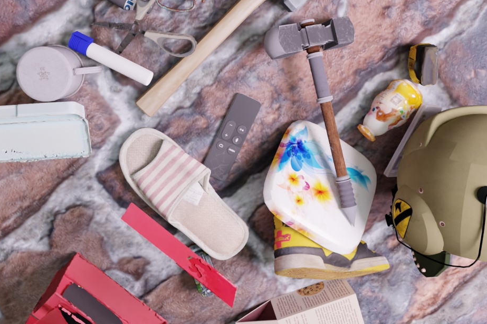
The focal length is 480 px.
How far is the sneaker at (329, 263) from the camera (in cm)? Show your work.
Edge pixels: (274, 234), (389, 266)
True size parallel to the image plane ≈ 20.1 cm
Apparent size = √((389 - 274)² + (266 - 234)²) = 119 px
Distance from the camera = focal length × true size / apparent size = 480 × 20.1 / 119 = 81.1 cm
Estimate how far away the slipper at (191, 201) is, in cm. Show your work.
Edge pixels: (122, 144), (246, 242)
True size parallel to the image plane ≈ 25.4 cm
Apparent size = √((246 - 122)² + (242 - 144)²) = 158 px
Distance from the camera = focal length × true size / apparent size = 480 × 25.4 / 158 = 77.2 cm
